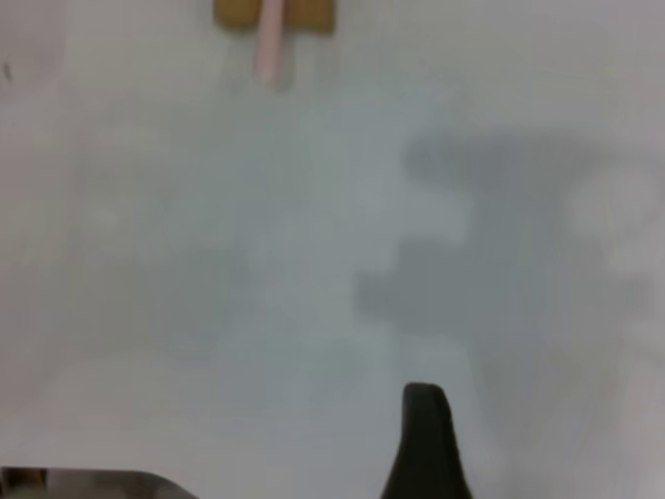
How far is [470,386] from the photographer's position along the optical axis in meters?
0.360

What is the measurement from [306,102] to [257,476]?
219 millimetres

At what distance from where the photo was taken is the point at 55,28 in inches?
14.16

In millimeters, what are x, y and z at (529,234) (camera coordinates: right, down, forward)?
(111, -11, 350)

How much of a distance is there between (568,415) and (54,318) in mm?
301

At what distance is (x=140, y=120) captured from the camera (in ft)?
1.183

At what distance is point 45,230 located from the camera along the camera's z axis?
1.212 feet

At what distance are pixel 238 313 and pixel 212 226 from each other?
5.3cm

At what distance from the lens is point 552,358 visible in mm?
355

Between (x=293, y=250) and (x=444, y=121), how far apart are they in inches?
4.34

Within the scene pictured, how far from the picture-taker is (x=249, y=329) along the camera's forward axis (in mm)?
366

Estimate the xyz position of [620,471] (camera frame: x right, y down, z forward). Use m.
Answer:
(0.166, 0.122, 0.360)

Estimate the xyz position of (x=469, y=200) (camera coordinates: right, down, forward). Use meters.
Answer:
(0.079, -0.031, 0.351)

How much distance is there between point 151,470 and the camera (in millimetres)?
379

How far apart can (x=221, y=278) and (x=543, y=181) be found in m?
0.188

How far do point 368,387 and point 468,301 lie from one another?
0.075 metres

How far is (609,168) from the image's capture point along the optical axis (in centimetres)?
34.4

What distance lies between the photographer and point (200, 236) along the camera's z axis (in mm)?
364
